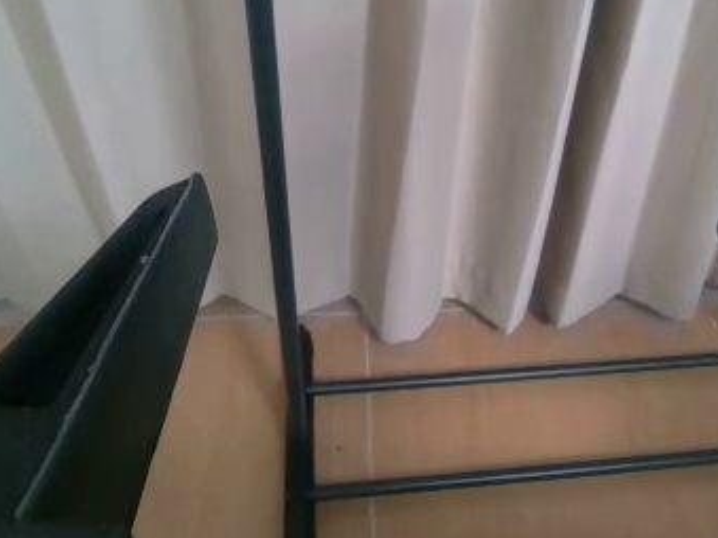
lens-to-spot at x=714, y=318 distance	112.5 centimetres
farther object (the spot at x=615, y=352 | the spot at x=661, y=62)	The spot at x=615, y=352
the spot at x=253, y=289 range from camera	110.1 centimetres
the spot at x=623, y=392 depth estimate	102.6 centimetres
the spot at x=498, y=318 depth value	108.5 centimetres
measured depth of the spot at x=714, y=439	96.3 centimetres
